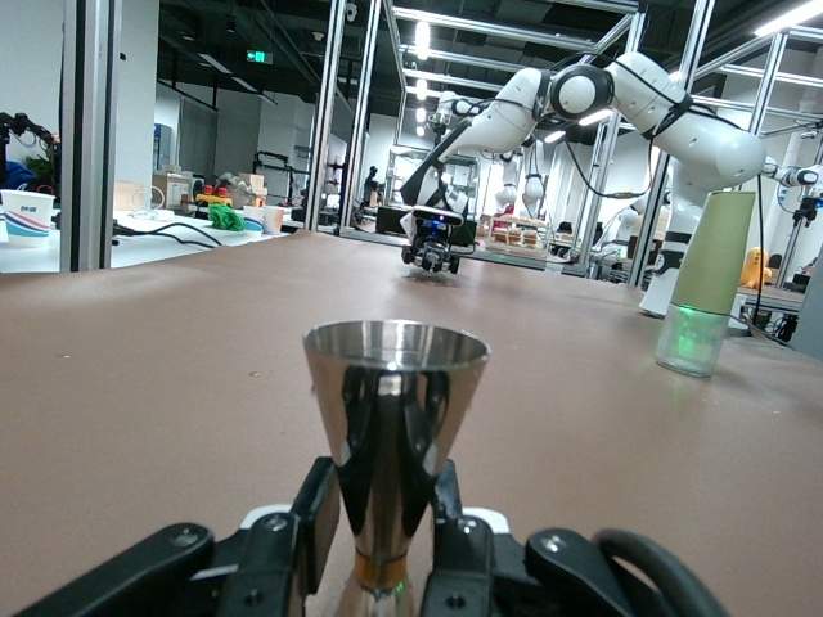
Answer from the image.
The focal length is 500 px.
how far is the steel jigger near (395, 444) off the gripper centerline, left or right? -> right: 0.6 cm
up or down, gripper frame, gripper line to the steel jigger near (395, 444), how far -> up: 3.9 cm
